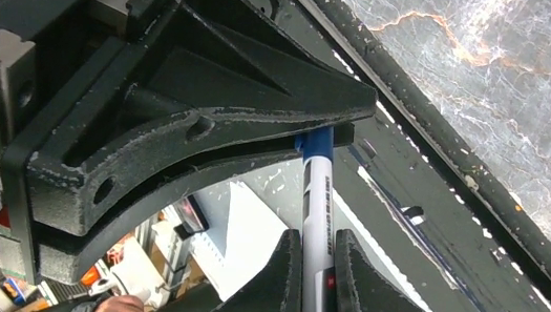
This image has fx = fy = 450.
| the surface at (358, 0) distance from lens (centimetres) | 35 |
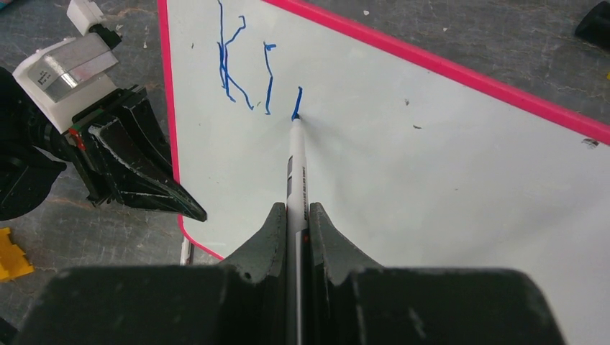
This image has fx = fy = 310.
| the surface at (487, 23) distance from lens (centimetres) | 37 |
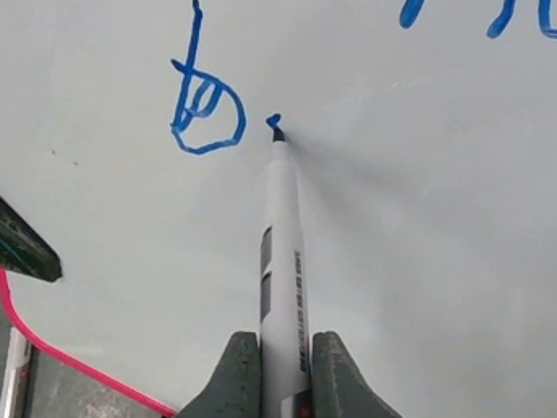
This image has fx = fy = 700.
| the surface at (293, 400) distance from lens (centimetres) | 9 |
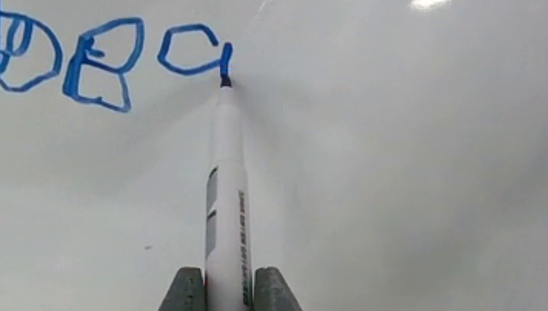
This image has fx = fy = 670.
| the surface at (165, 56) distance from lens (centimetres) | 18 |
